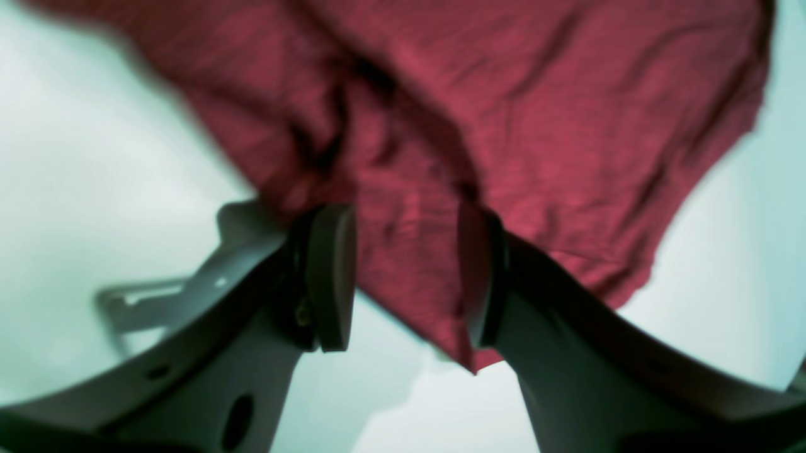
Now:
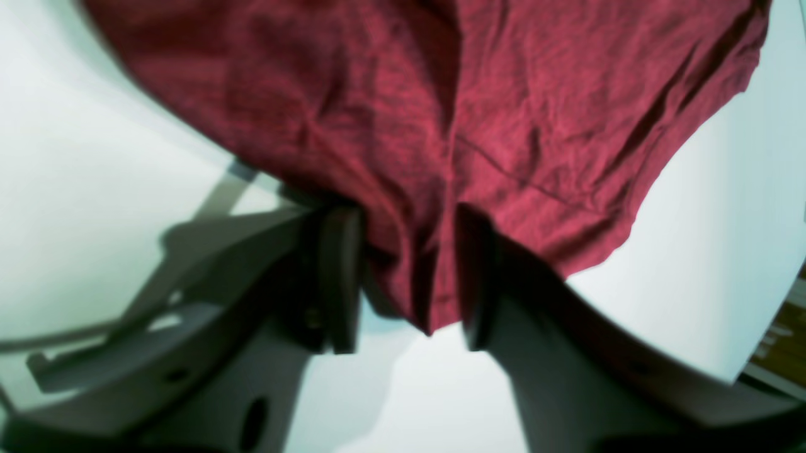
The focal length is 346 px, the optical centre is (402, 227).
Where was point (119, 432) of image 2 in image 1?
on the gripper
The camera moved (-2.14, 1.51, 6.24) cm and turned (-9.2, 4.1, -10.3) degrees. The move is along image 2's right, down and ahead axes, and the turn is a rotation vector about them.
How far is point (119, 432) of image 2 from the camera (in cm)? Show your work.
Match in image 1: it moves with the camera, so can't triangulate
Estimated depth: about 4.3 cm
